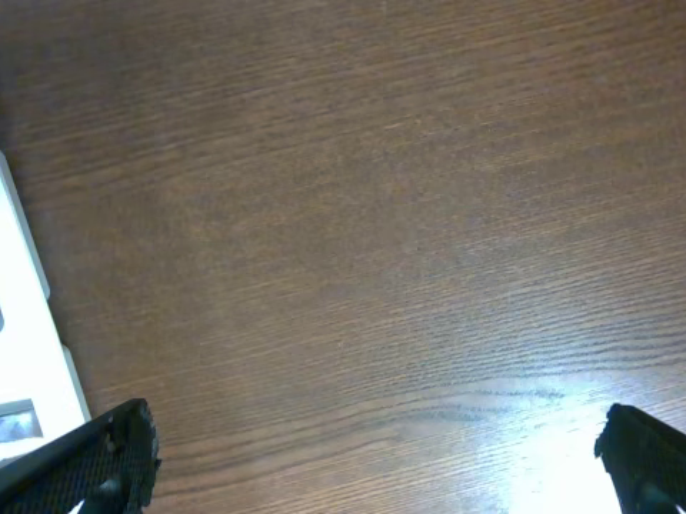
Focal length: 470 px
In this image, the depth of the spot at pixel (179, 451) is roughly 27 centimetres.
The spot at pixel (360, 293) lies at roughly 26 centimetres from the camera.
The picture puts the spot at pixel (230, 356) at a depth of 26 centimetres.
The spot at pixel (595, 413) has a depth from the camera of 25 centimetres.
In camera coordinates, the spot at pixel (323, 286) has a depth of 26 centimetres.
The spot at pixel (595, 413) lies at a distance from the spot at pixel (290, 423) of about 17 centimetres.
The depth of the spot at pixel (290, 423) is 26 centimetres.
